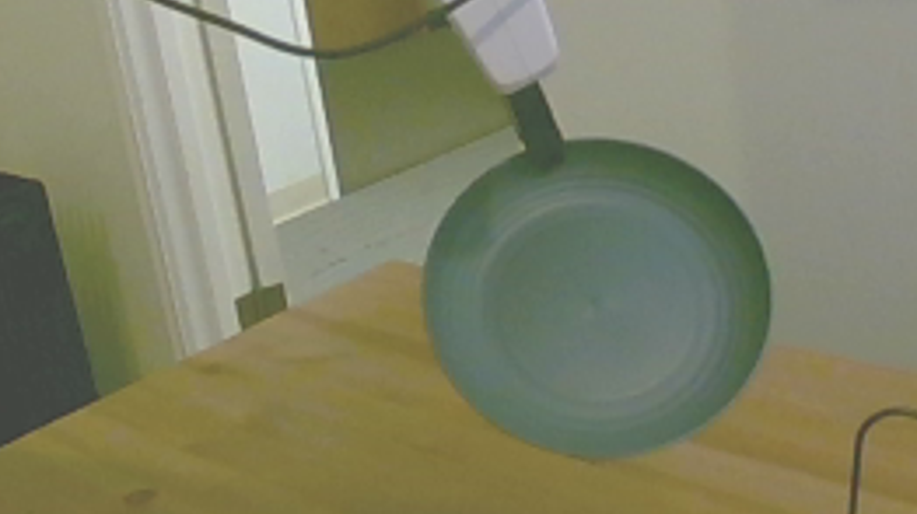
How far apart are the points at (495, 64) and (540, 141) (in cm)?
13.6
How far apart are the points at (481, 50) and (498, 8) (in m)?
0.02
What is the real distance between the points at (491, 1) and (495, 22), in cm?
1.0
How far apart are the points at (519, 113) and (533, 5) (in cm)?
12.8
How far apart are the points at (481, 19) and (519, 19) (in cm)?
1.9
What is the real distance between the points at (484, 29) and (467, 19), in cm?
1.0
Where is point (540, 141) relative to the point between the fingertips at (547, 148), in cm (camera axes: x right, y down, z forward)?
-0.4, -0.4, -1.4
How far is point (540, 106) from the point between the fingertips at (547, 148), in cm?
3.7
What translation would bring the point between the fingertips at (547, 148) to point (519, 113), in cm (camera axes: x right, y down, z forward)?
-1.5, -2.1, -3.0
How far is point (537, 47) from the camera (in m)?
0.67
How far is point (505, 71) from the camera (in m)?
0.67
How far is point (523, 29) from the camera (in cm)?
66.2
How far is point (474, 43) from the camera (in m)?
0.66
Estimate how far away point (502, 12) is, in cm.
65.6
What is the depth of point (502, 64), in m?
0.67
